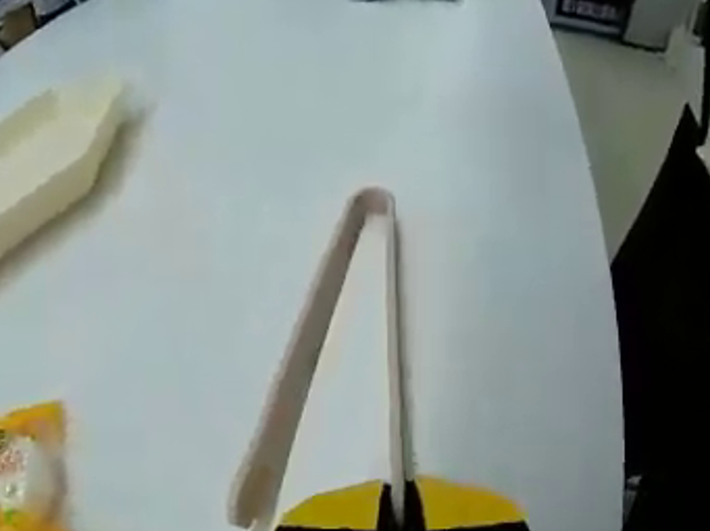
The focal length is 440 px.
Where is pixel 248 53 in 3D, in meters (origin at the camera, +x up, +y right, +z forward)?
(0.189, -0.098, 0.355)

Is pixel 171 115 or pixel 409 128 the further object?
pixel 171 115

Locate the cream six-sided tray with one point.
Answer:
(15, 173)

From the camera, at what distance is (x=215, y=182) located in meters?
0.229

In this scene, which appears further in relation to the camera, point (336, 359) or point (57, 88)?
point (57, 88)

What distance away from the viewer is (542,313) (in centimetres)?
15.7

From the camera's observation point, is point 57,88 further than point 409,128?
Yes

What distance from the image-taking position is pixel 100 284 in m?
0.189

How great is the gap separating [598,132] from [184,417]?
6.271 ft

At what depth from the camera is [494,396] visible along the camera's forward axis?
5.43 inches

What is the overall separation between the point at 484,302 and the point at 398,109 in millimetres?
149

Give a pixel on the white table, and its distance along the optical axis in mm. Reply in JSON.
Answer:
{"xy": [257, 78], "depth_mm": 313}

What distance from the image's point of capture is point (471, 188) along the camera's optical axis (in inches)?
8.14

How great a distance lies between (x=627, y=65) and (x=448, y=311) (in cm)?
272.6

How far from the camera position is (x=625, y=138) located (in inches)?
61.49

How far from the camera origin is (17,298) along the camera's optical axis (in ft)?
0.623

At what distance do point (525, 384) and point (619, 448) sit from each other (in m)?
0.041

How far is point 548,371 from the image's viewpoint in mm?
141

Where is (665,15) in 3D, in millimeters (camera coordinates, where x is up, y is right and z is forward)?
(1586, 1880, 1911)
